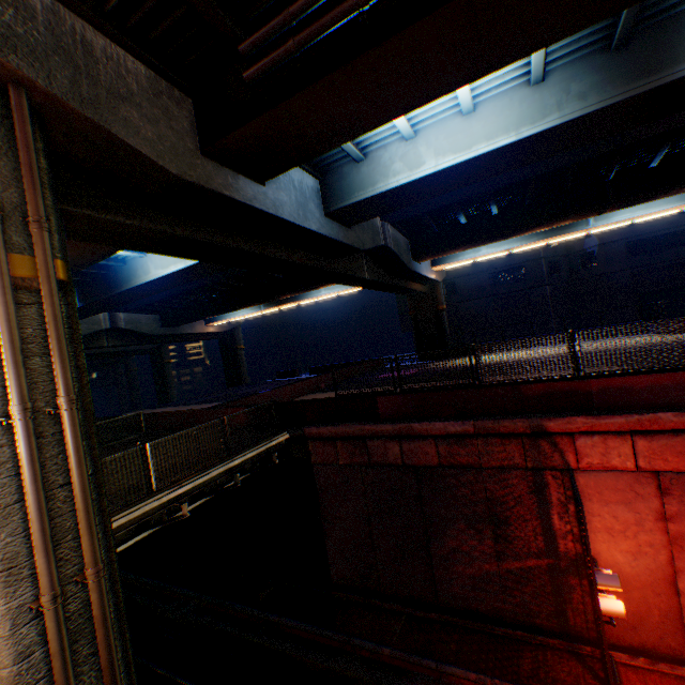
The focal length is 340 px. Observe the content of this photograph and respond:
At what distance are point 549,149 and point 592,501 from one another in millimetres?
10106

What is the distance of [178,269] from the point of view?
16.4 meters

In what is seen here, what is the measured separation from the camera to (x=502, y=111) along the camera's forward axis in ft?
31.7

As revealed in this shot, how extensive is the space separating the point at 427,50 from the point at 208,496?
12.7 m

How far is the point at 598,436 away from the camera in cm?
873

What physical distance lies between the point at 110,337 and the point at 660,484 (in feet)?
123

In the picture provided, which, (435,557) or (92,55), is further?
(435,557)

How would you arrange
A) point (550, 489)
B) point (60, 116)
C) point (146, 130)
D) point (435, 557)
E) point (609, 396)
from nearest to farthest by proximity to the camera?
point (60, 116) < point (146, 130) < point (609, 396) < point (550, 489) < point (435, 557)

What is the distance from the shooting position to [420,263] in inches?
956

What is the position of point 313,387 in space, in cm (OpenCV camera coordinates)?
(-202, 313, 2353)

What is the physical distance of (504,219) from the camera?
64.7 ft

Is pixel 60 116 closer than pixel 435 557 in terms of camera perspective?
Yes

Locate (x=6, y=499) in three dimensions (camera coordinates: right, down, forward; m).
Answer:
(-4.50, 2.10, 4.60)

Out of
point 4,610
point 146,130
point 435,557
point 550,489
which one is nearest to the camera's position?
point 4,610

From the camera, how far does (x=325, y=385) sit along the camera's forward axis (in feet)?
82.1

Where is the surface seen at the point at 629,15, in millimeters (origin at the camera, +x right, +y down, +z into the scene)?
(6260, -7123, 7461)

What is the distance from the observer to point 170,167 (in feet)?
22.7

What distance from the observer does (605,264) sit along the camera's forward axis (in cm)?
3456

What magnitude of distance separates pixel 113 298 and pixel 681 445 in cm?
2462

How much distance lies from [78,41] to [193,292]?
2399 centimetres

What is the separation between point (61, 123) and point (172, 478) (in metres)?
7.84

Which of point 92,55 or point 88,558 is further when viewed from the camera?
point 92,55

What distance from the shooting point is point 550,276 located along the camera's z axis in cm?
3731
